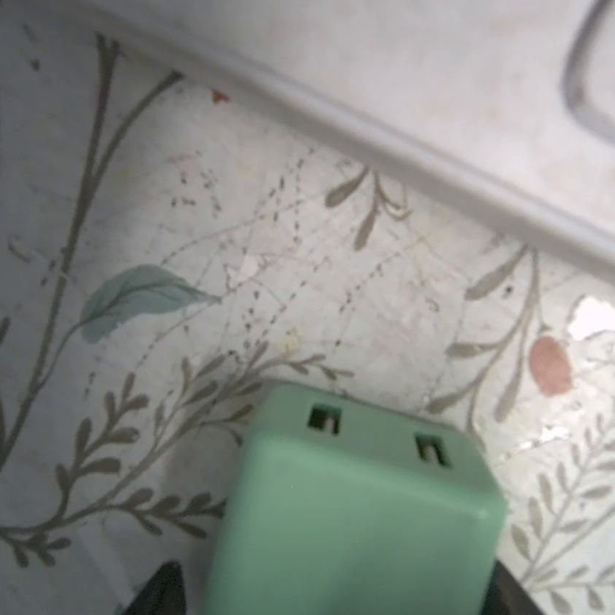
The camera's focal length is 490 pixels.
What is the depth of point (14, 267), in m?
0.094
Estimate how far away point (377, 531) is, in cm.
6.9
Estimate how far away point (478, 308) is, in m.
0.088
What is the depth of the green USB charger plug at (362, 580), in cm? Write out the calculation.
Physical span ≈ 4.0 cm
Edges: (216, 540), (480, 613)
Apparent span = √((480 - 216)² + (613 - 540)²) = 274 px
Distance = focal length · physical span / apparent span = 490 · 4.0 / 274 = 7.2 cm
